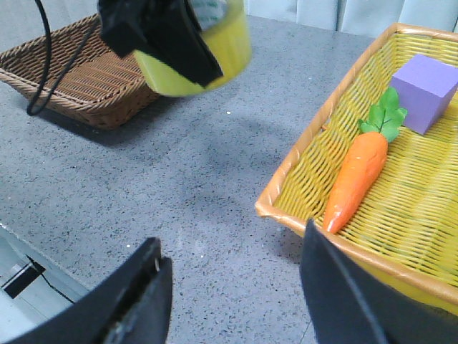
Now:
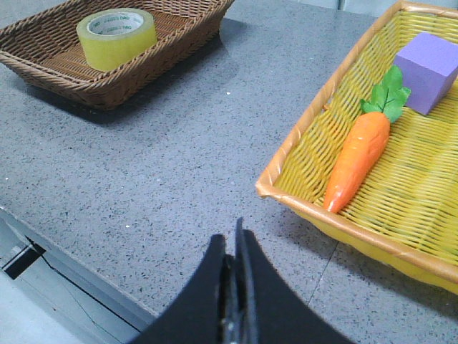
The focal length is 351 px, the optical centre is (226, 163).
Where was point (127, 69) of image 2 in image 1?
[130, 89]
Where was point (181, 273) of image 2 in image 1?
[181, 293]
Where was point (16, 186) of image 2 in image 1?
[18, 206]
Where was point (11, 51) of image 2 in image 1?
[16, 72]
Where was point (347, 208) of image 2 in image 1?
[346, 228]
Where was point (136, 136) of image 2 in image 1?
[138, 155]
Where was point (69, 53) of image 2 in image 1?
[73, 73]
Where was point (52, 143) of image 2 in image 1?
[55, 162]
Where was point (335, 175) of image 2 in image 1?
[334, 195]
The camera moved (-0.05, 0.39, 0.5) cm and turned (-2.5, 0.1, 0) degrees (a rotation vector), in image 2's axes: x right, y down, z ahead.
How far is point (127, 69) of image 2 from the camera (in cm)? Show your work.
Match in image 1: (130, 89)
Lens distortion: small
Without the rotation = (130, 89) rotated by (2.5, -0.1, 0) degrees = (128, 73)
Shift in y = 73 − 69 = 4 px, too small to triangulate
Depth ≈ 42.0 cm
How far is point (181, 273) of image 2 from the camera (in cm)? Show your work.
Match in image 1: (181, 293)
Lens distortion: small
Without the rotation = (181, 293) rotated by (2.5, -0.1, 0) degrees = (181, 276)
Shift in y = 276 − 273 = 3 px, too small to triangulate
Depth ≈ 30.1 cm
